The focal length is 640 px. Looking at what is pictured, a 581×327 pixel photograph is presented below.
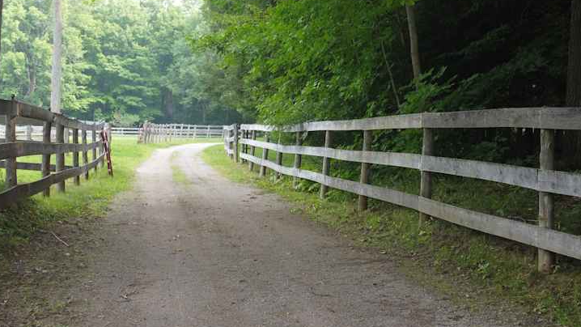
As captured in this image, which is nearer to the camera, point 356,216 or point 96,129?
point 356,216

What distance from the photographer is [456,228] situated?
6385mm

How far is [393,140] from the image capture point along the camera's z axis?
9.06 metres

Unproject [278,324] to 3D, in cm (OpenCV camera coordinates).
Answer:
(-8, 105, 422)

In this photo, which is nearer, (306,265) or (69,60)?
(306,265)

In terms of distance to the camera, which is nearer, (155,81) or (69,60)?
(69,60)

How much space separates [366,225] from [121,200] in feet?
14.4

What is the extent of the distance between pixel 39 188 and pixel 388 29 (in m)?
5.57

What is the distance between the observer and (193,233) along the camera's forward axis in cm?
742

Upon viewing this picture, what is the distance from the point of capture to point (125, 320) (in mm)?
4265

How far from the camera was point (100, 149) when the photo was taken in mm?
16824

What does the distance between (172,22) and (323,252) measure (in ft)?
220

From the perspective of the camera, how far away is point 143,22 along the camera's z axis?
67.9 m

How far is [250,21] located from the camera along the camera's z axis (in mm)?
13265

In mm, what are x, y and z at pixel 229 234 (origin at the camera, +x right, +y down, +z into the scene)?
(-704, 809, 7392)

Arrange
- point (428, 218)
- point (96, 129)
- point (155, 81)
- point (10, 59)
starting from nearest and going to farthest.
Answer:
1. point (428, 218)
2. point (96, 129)
3. point (10, 59)
4. point (155, 81)

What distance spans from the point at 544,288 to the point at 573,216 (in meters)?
1.42

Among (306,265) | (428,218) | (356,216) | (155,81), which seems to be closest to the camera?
(306,265)

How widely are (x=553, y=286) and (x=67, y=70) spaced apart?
54.1 m

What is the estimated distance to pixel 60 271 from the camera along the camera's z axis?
5457 millimetres

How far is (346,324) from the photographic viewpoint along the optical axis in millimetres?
4247

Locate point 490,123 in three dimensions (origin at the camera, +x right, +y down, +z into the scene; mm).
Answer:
(1782, -359, 5657)

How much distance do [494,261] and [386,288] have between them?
1.01 meters
